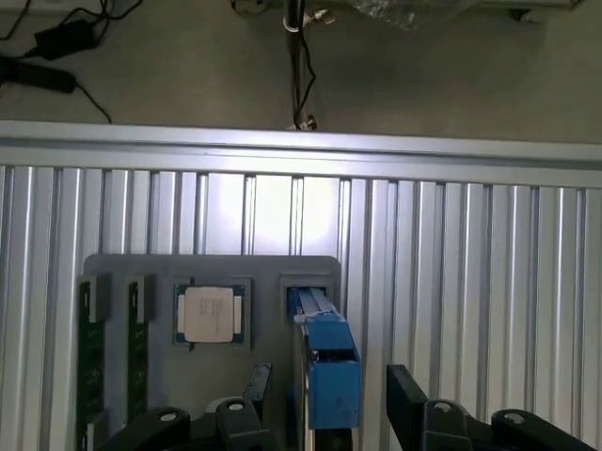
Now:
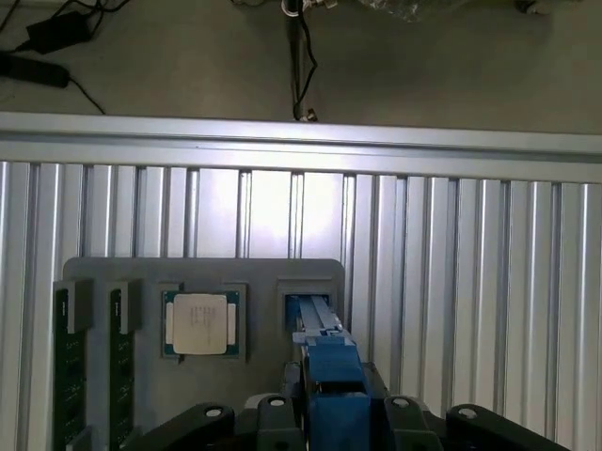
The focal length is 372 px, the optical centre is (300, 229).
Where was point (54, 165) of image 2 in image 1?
[75, 170]
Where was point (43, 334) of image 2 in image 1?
[65, 324]
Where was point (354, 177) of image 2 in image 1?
[349, 181]
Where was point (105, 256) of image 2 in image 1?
[122, 252]
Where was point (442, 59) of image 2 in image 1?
[439, 66]
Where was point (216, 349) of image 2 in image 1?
[224, 338]
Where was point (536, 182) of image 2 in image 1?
[516, 186]
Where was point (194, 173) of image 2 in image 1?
[203, 177]
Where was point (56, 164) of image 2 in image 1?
[77, 169]
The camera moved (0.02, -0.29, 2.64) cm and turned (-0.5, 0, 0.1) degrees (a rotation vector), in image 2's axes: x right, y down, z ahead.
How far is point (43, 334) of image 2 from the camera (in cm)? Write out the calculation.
Match in image 1: (65, 324)
Lens distortion: small
Without the rotation = (65, 324) rotated by (0.5, 0, -0.1) degrees = (66, 321)
Shift in x = 66 − 43 = 23 px
Pixels from centre = 66 − 300 = -234 px
Depth = (focal length × move right − pixels from centre × move ahead) / shift = (372 × 0.02 − (-234) × 2.64) / 23 = (7.44 − (-617.76)) / 23 = 625.2 / 23 = 27.2 cm
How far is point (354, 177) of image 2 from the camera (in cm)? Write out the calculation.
Match in image 1: (349, 181)
Lens distortion: small
Without the rotation = (349, 181) rotated by (0.5, 0, -0.1) degrees = (349, 178)
Shift in x = 349 − 354 = -5 px, too small to triangulate
Estimated depth ≈ 28.1 cm
